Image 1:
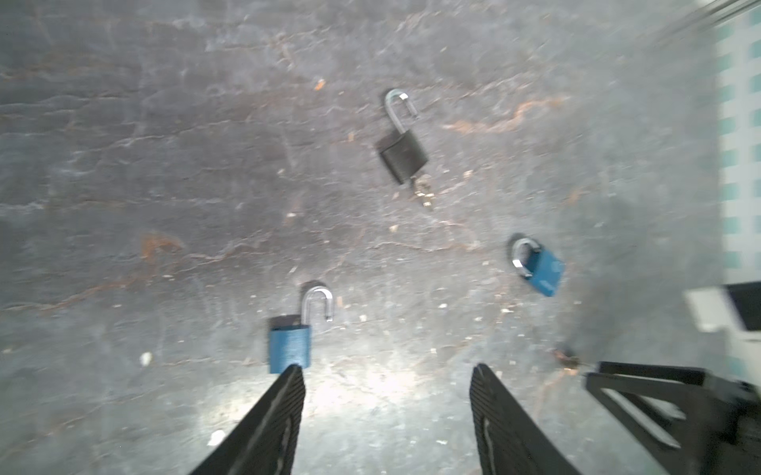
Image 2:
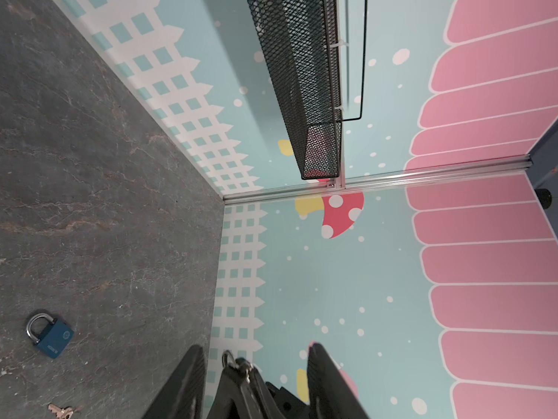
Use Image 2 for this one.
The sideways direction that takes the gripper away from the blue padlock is right.
